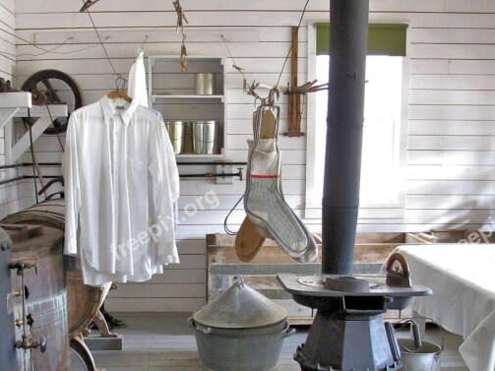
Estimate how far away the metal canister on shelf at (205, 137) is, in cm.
491.8
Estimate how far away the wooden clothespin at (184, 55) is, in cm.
484.4
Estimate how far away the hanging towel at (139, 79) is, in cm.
417.6
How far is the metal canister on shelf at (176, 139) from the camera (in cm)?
489.8
